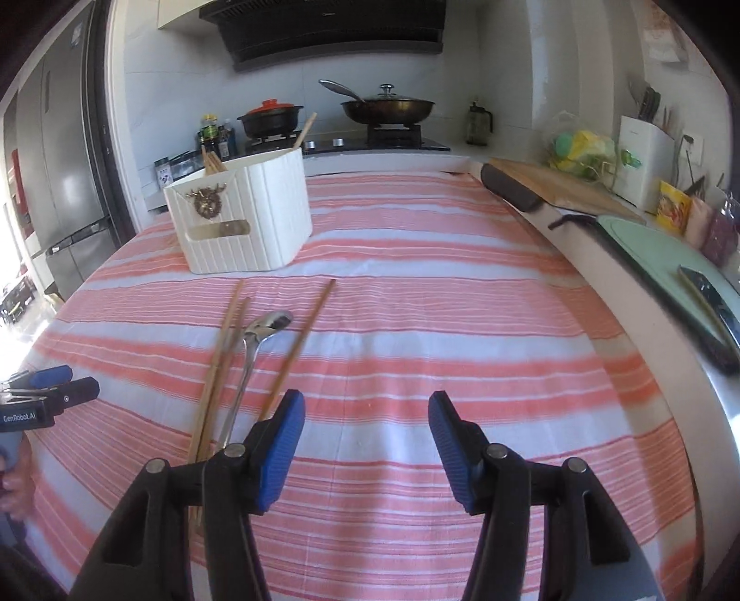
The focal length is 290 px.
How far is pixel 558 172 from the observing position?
18.01 inches

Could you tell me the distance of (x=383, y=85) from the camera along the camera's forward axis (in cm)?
72.2

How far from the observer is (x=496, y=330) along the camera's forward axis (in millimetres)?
215

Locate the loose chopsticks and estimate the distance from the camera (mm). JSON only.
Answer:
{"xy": [225, 364], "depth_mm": 203}

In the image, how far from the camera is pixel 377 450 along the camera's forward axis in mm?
149

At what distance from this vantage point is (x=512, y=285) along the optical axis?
26.1cm

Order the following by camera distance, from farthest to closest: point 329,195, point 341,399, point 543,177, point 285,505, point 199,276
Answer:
point 329,195 > point 543,177 > point 199,276 > point 341,399 > point 285,505

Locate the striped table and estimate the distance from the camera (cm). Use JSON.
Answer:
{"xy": [416, 323], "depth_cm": 22.7}

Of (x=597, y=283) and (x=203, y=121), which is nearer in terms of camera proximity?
(x=597, y=283)

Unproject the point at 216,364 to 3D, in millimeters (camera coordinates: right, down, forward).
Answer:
(-119, 37, 203)

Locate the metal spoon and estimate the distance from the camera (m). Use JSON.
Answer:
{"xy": [252, 364], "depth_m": 0.203}

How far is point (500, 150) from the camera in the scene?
0.830 meters

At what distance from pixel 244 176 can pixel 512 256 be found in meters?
0.311

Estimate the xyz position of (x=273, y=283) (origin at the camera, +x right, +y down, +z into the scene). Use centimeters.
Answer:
(-9.6, -3.7, 28.5)

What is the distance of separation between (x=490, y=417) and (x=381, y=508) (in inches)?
3.39

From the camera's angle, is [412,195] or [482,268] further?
[412,195]

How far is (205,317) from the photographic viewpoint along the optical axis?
250mm

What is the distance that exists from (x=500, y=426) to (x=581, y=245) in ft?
0.790

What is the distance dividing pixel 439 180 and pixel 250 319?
541 mm

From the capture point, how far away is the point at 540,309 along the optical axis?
23.0 cm

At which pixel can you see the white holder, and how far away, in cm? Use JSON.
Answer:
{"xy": [244, 217], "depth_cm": 26.5}
